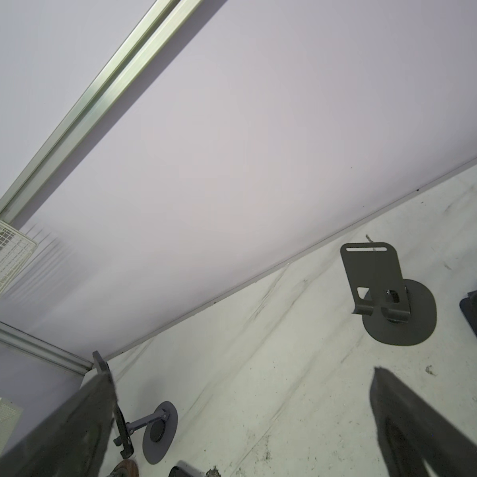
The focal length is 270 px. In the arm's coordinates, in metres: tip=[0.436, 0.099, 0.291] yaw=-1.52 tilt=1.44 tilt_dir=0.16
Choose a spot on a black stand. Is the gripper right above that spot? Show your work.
Black stand: at (395, 303)
Where the gripper would land: below the picture
Offset right in the picture ≈ 0.045 m
Offset up in the picture ≈ 0.140 m
Picture right, in the arm's axes = (cos(yaw), sin(yaw)) = (cos(-1.52), sin(-1.52)) = (0.051, -0.999)
Picture up, in the arm's axes = (-sin(yaw), cos(yaw)) = (0.999, 0.051)
Move = offset right × picture right + offset up × picture up = 0.045 × (0.051, -0.999) + 0.140 × (0.999, 0.051) = (0.142, -0.038) m
Goal = tip + move = (0.436, 0.099) + (0.142, -0.038) = (0.578, 0.061) m
Length of the move = √(0.142² + (-0.038)²) = 0.147 m
Lined up (within 0.02 m)? 0.147 ≥ 0.02, so no
